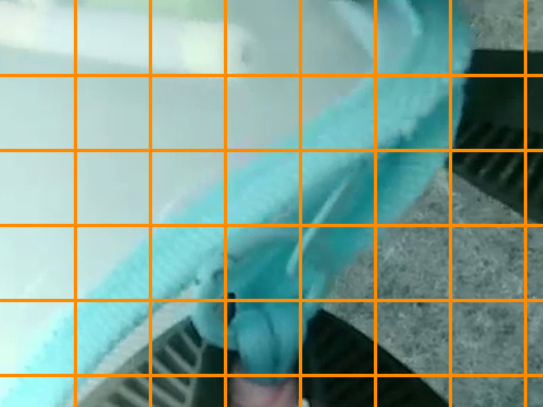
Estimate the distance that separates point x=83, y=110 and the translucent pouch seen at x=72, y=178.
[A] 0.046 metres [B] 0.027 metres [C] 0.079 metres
B

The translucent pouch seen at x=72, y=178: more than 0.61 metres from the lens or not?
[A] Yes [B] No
B

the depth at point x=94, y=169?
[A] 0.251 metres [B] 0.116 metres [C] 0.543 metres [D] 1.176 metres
A

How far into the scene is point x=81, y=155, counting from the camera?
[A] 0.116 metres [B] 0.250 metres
B

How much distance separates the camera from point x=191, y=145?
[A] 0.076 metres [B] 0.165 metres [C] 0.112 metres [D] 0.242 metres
D

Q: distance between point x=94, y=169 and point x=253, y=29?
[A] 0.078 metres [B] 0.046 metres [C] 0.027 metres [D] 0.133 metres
A

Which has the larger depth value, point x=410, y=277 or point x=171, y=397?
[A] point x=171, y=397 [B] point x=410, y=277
B

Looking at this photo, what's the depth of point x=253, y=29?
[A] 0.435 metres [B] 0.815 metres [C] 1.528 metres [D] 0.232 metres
D

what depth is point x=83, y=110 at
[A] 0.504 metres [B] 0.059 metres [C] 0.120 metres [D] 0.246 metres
D

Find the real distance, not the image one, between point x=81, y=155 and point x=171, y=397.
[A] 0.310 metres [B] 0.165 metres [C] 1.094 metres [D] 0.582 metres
B

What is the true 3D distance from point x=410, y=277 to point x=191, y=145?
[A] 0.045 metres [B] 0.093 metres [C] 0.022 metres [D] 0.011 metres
B

